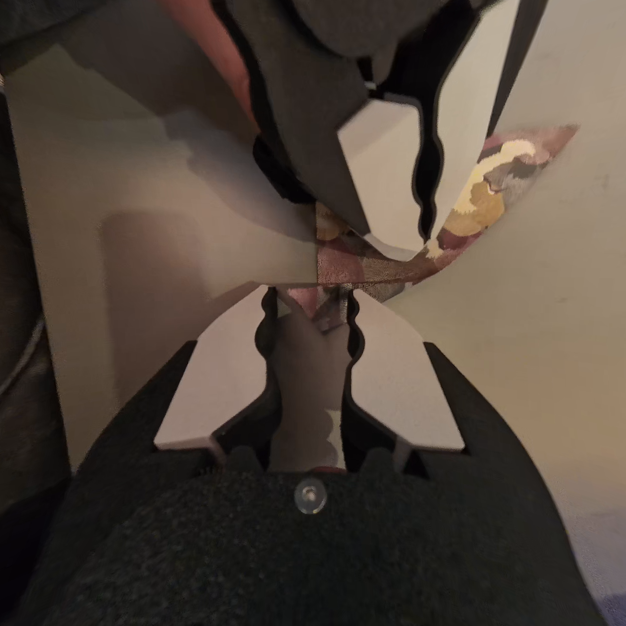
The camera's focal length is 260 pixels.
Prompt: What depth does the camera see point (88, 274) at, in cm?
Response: Approximately 13.9 centimeters

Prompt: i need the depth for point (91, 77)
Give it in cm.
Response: Approximately 13.6 centimeters

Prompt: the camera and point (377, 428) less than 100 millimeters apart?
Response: Yes

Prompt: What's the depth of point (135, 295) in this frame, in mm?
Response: Approximately 141 millimeters

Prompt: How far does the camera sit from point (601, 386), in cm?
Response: Approximately 16.1 centimeters

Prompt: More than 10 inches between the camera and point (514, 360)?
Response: No

